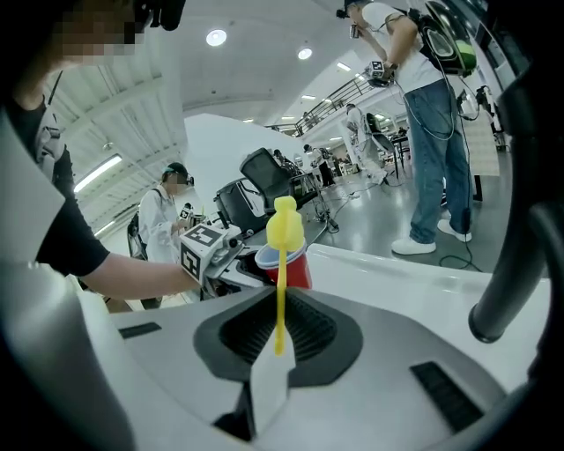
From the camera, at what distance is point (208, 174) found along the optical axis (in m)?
2.738

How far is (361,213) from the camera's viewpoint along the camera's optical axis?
5.006 feet

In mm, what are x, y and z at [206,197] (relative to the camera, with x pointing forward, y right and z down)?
(2697, -1657, -546)

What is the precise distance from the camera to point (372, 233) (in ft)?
3.531

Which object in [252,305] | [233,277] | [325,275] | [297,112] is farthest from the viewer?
[297,112]

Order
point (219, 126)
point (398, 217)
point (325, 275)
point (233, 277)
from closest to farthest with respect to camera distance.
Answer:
1. point (233, 277)
2. point (325, 275)
3. point (398, 217)
4. point (219, 126)

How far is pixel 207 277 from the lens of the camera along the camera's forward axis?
182 mm

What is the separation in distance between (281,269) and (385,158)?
531.6 cm

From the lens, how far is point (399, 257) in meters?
0.695

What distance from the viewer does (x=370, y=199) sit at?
1804mm

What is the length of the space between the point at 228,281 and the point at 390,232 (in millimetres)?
1284

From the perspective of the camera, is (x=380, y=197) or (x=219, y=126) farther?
(x=219, y=126)

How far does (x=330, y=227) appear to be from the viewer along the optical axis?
1510mm

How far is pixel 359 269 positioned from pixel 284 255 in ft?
0.509

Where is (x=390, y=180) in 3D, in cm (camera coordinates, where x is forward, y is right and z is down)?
(225.5, 227.9, -88.4)

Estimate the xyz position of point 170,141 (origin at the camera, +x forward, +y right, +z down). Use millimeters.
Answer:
(2132, -2424, -1772)

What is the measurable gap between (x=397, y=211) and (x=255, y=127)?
440.4 centimetres

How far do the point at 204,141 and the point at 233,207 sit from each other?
1974mm

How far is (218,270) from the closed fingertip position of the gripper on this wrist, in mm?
125

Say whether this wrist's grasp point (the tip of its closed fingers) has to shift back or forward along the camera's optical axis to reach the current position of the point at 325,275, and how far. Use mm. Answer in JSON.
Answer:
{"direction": "forward", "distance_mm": 124}

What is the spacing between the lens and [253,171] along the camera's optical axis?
3.995 feet

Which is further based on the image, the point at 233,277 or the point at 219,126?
the point at 219,126

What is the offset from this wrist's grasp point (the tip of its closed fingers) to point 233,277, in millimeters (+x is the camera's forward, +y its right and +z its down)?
(75, -64, 29)

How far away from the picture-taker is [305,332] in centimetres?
7.3

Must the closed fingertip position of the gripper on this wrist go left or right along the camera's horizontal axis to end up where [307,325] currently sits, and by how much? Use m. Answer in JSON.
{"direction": "right", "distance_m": 0.023}

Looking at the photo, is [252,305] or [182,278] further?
[182,278]

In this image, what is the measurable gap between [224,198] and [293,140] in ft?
13.072
